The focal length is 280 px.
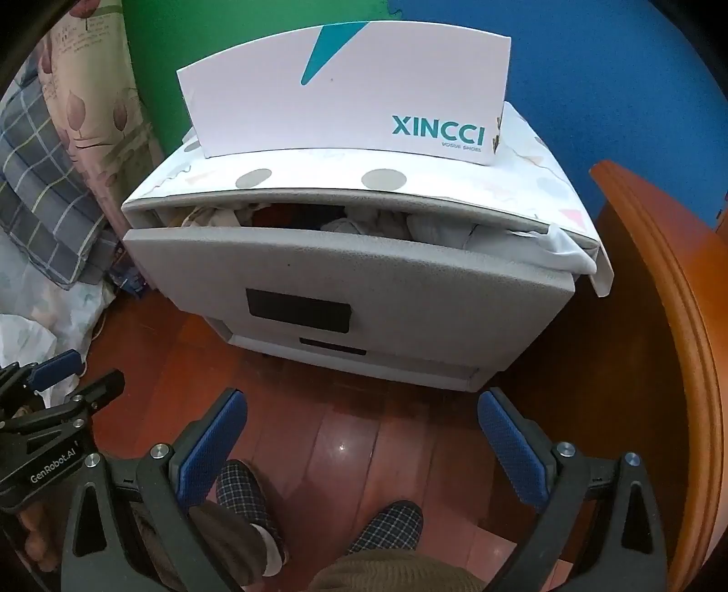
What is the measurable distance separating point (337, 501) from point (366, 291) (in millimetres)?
439

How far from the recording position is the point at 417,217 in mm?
269

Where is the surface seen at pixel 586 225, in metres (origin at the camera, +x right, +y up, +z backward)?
(0.169, 0.062, -0.151)

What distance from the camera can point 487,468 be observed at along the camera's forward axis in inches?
17.55

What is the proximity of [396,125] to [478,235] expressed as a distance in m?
0.111

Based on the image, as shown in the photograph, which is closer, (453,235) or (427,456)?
(453,235)

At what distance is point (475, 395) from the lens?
0.533 metres

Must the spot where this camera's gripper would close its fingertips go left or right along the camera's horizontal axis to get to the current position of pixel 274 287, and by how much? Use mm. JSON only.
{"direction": "left", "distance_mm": 76}

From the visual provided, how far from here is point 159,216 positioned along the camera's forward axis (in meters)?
0.277

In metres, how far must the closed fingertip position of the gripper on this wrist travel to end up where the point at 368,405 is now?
0.437

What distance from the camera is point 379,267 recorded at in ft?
0.603

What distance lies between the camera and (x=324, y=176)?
186 mm

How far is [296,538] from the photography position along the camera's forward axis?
38.8 centimetres

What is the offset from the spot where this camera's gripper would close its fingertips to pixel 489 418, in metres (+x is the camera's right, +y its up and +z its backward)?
(0.050, -0.007, 0.032)

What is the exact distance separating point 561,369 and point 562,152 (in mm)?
436

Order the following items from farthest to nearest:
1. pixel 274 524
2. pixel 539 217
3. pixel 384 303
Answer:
pixel 274 524 → pixel 384 303 → pixel 539 217

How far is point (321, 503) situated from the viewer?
43.0cm

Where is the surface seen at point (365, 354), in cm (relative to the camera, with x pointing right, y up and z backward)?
(0.7, -6.5, -39.6)

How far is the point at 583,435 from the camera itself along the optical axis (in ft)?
0.744

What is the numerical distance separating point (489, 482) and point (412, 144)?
1.875 ft

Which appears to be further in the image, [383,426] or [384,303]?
[383,426]

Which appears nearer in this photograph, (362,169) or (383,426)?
(362,169)

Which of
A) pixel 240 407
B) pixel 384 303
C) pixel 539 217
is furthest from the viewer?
pixel 384 303

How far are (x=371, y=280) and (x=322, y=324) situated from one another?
76mm

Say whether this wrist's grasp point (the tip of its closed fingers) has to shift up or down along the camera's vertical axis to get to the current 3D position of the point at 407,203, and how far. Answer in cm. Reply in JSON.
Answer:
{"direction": "up", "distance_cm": 10.4}

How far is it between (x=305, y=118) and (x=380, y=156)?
0.072m

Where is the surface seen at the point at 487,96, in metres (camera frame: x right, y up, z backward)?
(0.090, 0.151, -0.140)
